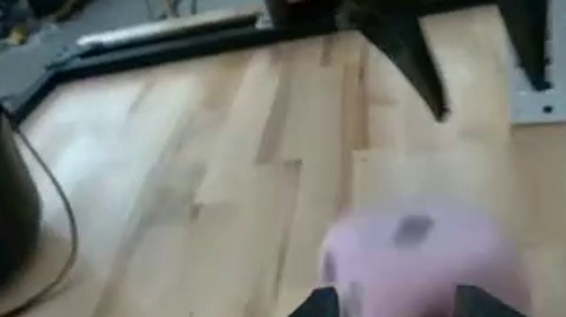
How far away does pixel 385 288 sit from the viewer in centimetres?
23.9

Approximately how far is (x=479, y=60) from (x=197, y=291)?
0.361 meters

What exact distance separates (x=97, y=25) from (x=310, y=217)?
4032 mm

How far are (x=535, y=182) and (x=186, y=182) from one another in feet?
0.949

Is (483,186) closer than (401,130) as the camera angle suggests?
Yes

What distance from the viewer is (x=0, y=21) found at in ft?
14.740

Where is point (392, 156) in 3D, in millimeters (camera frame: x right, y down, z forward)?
(90, -1, 486)

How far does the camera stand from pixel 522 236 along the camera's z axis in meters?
0.368

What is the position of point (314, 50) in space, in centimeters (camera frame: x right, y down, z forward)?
(3.9, -12.5, 71.5)

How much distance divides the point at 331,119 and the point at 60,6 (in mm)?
4498

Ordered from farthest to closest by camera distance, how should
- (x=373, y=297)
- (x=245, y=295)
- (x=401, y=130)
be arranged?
(x=401, y=130)
(x=245, y=295)
(x=373, y=297)

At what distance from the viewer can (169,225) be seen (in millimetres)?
484

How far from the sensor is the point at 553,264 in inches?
13.42

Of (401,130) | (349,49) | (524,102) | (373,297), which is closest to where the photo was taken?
(373,297)

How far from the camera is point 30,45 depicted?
4226 mm

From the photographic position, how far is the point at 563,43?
42.2 cm

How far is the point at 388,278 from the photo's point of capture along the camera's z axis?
0.240 meters

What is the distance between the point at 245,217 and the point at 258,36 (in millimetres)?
358

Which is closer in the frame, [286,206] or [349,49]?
[286,206]

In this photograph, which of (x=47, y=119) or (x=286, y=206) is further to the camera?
(x=47, y=119)

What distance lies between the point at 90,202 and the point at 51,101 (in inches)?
11.53

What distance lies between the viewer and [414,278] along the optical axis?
23.8 centimetres

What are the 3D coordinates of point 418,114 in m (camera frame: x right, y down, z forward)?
(0.121, -0.039, 0.530)
